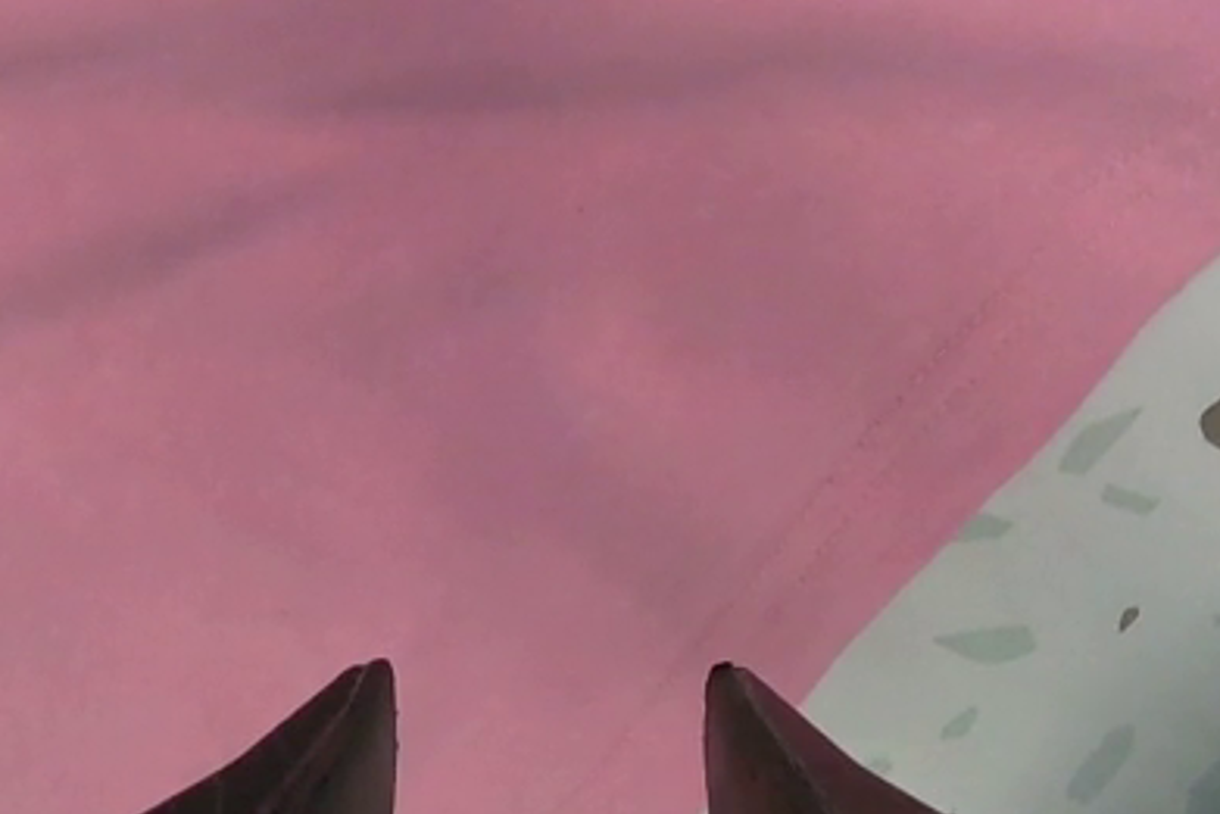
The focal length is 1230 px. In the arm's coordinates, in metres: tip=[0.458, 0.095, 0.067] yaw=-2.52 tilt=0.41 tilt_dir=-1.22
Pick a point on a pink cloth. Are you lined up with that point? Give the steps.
Pink cloth: pixel (170, 247)
Spot straight below the gripper: (512, 496)
Offset right in the image ≈ -0.048 m
Offset up in the image ≈ 0.042 m
Image right, in the arm's axes = (cos(yaw), sin(yaw)) = (cos(-2.52), sin(-2.52)) = (-0.813, -0.582)
Image up, in the arm's axes = (-sin(yaw), cos(yaw)) = (0.582, -0.813)
Move = offset right · image right + offset up · image up = -0.048 · (-0.813, -0.582) + 0.042 · (0.582, -0.813) = (0.063, -0.006) m
Target = tip + move = (0.458, 0.095) + (0.063, -0.006) = (0.521, 0.089) m
Length of the move = √(0.063² + (-0.006)²) = 0.063 m
Lined up (within 0.02 m)? 0.063 ≥ 0.02, so no
